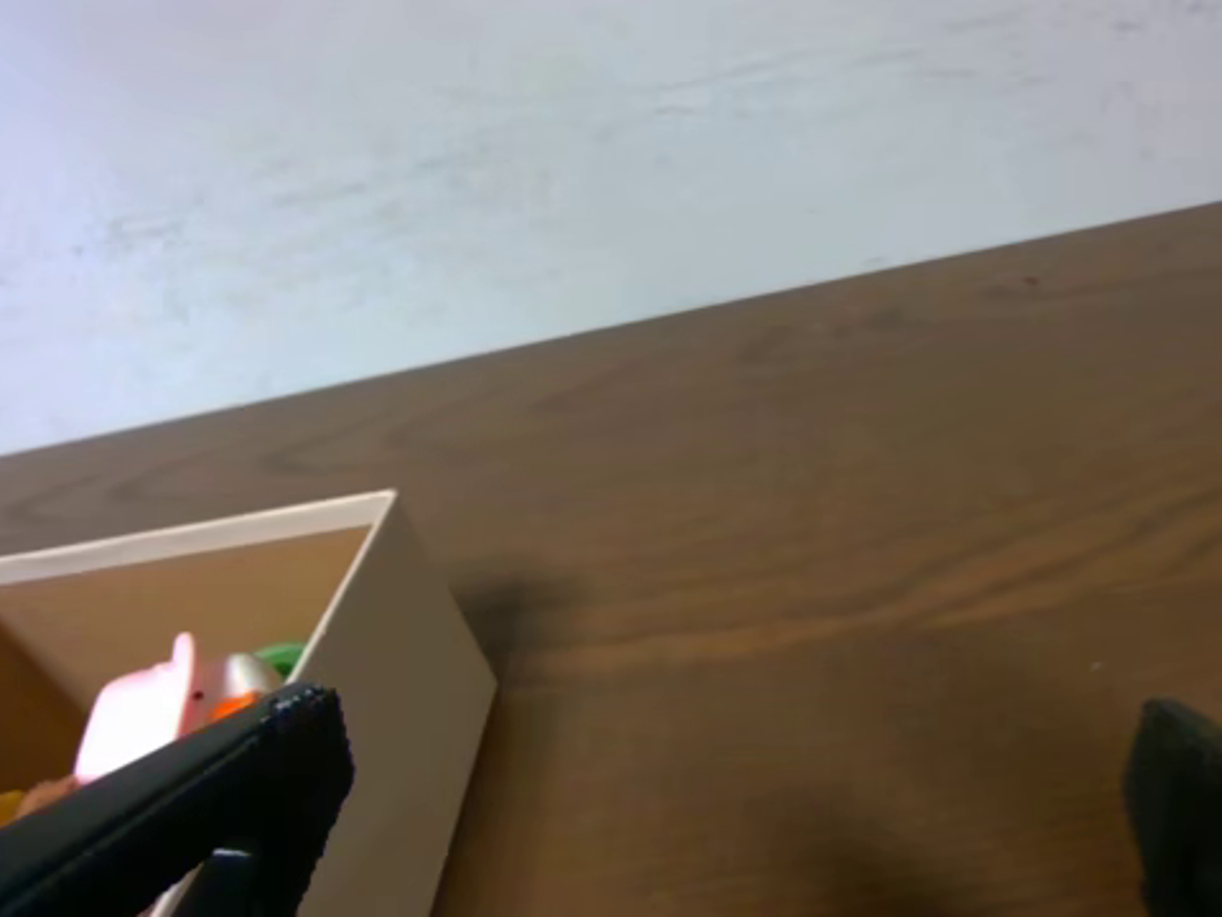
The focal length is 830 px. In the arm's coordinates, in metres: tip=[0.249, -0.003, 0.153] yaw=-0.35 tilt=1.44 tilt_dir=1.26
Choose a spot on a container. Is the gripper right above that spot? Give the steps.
Container: pixel (406, 701)
Going straight down, the gripper lands: below the picture
Gap right in the picture ≈ -0.136 m
Gap up in the picture ≈ 0.122 m
Picture right, in the arm's axes = (cos(yaw), sin(yaw)) = (cos(-0.35), sin(-0.35)) = (0.939, -0.343)
Picture up, in the arm's axes = (-sin(yaw), cos(yaw)) = (0.343, 0.939)
Move = gap right × picture right + gap up × picture up = -0.136 × (0.939, -0.343) + 0.122 × (0.343, 0.939) = (-0.086, 0.161) m
Target = tip + move = (0.249, -0.003) + (-0.086, 0.161) = (0.163, 0.158) m
Length of the move = √((-0.086)² + 0.161²) = 0.183 m
Lined up (within 0.02 m)? 0.183 ≥ 0.02, so no
